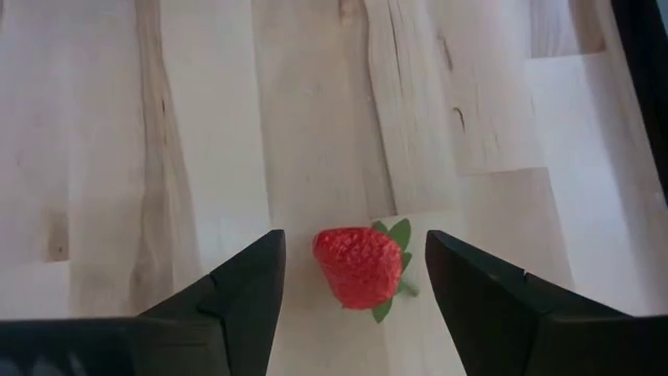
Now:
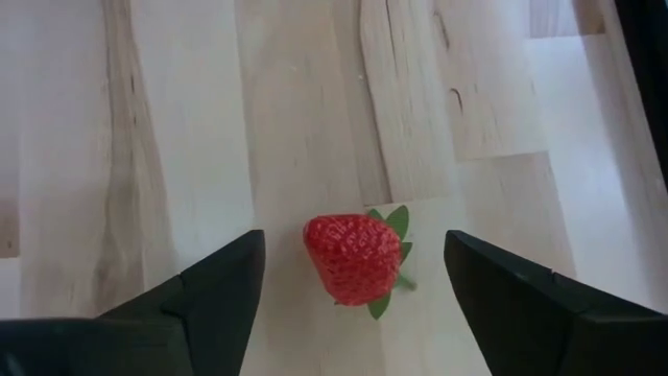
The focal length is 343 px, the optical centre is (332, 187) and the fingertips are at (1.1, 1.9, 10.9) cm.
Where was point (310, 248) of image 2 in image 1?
[319, 258]
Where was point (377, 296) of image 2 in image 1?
[380, 301]
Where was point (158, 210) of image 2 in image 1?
[185, 219]
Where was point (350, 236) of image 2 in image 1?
[354, 247]
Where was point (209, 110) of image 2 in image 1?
[230, 130]
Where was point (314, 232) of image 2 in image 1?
[322, 244]
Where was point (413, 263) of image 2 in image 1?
[415, 272]
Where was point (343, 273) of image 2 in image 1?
[349, 280]
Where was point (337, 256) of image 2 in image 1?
[343, 265]
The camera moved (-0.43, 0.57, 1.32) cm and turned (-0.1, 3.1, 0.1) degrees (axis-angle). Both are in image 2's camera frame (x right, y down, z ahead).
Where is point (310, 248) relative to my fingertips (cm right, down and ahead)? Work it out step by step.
Match in image 1: (319, 258)
Lens distortion: small, but there's too little parallax to triangulate reliably
Depth ≈ 11.5 cm
Right of the camera = (x − centre x) × depth ÷ focal length = (310 − 332) × 11.5 ÷ 343 = -0.7 cm
Down from the camera = (y − centre y) × depth ÷ focal length = (248 − 187) × 11.5 ÷ 343 = 2.0 cm
Offset = (right, down, depth) − fingertips = (-0.7, 2.0, 11.5) − (1.1, 1.9, 10.9) = (-1.8, 0.1, 0.6) cm
Would closing now pinch that exact spot? yes
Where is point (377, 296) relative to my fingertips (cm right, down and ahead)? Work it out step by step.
Match in image 1: (380, 301)
Lens distortion: small
With the camera's turn undone = (380, 301) rotated by (0.1, -3.1, -0.1) degrees = (361, 300)
Disparity in x = 361 − 377 = -16 px
Pixels from centre = 361 − 332 = 29 px
Depth = (focal length × move right − pixels from centre × move ahead) ÷ disparity = (343 × (-0.43) − 29 × 1.32) ÷ (-16) = (-147.49 − 38.28) ÷ (-16) = -185.77 ÷ (-16) = 11.6 cm
Right of the camera = (x − centre x) × depth ÷ focal length = (377 − 332) × 11.6 ÷ 343 = 1.5 cm
Down from the camera = (y − centre y) × depth ÷ focal length = (296 − 187) × 11.6 ÷ 343 = 3.7 cm
Offset = (right, down, depth) − fingertips = (1.5, 3.7, 11.6) − (1.1, 1.9, 10.9) = (0.4, 1.8, 0.7) cm
Would closing now pinch that exact spot? no
